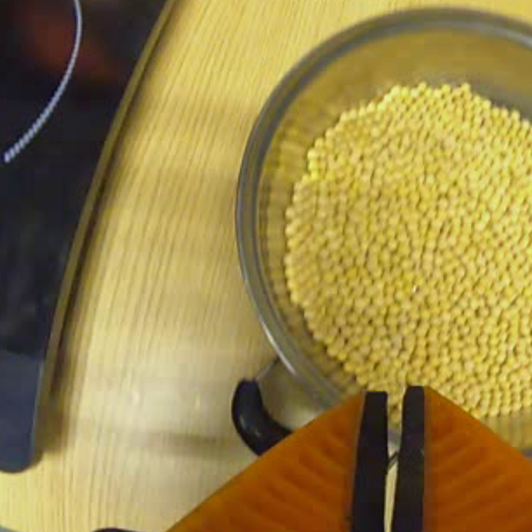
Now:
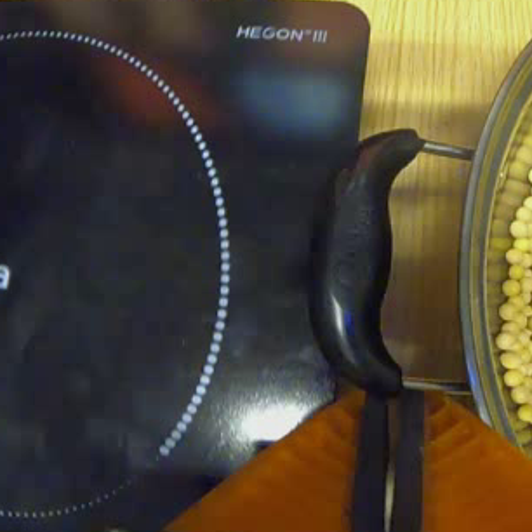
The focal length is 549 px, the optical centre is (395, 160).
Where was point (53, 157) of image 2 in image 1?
[1, 1]
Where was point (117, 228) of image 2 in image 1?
[27, 35]
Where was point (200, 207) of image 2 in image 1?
[73, 29]
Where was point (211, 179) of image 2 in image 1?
[82, 17]
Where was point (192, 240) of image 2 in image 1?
[63, 43]
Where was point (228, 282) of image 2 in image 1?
[75, 63]
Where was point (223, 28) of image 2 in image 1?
out of view
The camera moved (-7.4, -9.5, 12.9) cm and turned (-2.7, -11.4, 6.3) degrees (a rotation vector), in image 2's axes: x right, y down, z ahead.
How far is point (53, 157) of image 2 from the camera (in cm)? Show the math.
Same point in image 1: (1, 1)
Lens distortion: too large to triangulate
Depth by eye ≈ 16.0 cm
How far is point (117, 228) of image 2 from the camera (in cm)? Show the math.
Same point in image 1: (27, 35)
Lens distortion: too large to triangulate
Depth by eye ≈ 15.3 cm
